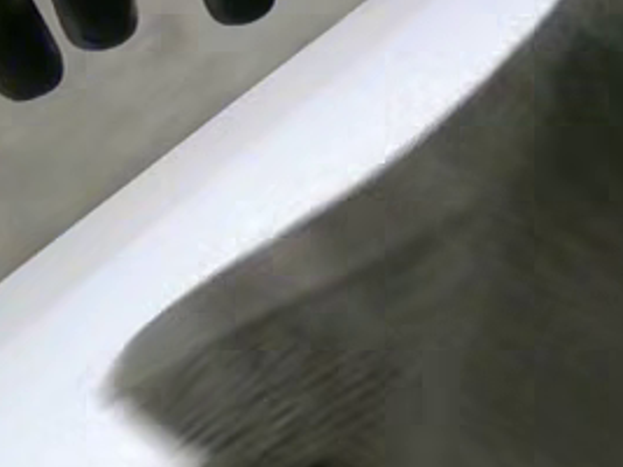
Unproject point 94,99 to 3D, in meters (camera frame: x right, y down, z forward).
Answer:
(-0.155, -0.095, 0.686)

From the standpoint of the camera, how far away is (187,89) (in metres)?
0.721

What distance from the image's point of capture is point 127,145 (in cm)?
69.8

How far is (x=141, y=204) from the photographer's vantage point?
61.9 centimetres

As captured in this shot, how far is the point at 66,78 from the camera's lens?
675 mm

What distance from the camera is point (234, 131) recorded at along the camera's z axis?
2.142ft

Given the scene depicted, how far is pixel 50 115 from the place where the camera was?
670 mm

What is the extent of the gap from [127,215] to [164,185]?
3.6 cm

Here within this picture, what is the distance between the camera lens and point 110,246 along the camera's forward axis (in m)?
0.567

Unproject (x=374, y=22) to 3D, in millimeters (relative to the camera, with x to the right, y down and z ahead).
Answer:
(50, -161, 721)

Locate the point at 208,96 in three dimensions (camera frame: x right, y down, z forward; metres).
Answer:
(-0.078, -0.104, 0.728)

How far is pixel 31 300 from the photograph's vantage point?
22.10 inches

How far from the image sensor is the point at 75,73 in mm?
679
